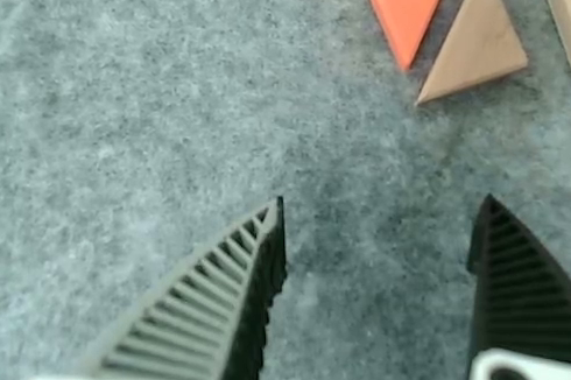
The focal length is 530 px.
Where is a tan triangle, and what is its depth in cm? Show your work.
Position in the image: (474, 44)
Endpoints: (450, 31), (525, 67)
Apparent size = sqrt((525 - 450)^2 + (67 - 31)^2) = 83 px
Actual size: about 2.2 cm
Depth = focal length * actual size / apparent size = 530 * 2.2 / 83 = 14.0 cm
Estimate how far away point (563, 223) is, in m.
0.137
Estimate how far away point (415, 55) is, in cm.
14.9
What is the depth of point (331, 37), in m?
0.150
